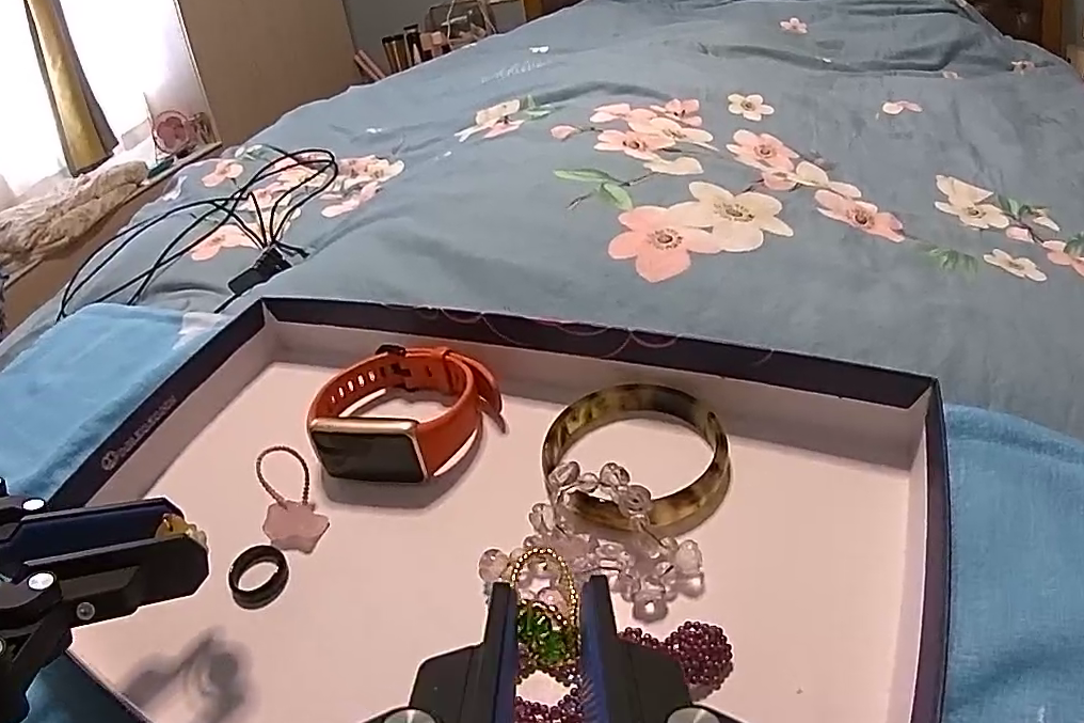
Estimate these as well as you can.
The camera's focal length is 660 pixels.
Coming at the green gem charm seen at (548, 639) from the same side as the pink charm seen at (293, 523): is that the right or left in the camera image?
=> Left.
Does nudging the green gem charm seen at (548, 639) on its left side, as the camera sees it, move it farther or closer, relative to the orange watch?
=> Farther.
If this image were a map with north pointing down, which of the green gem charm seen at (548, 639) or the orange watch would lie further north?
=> The green gem charm.
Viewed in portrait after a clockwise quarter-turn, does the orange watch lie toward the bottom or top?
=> Top.
